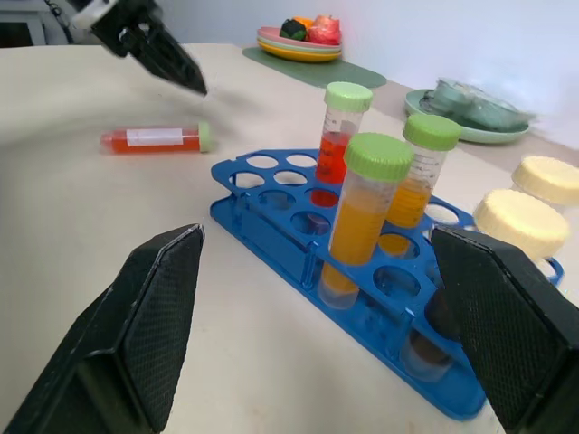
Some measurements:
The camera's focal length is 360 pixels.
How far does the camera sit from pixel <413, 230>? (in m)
0.26 m
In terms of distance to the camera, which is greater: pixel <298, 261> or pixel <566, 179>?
Pixel <298, 261>
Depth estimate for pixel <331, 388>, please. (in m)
0.20 m
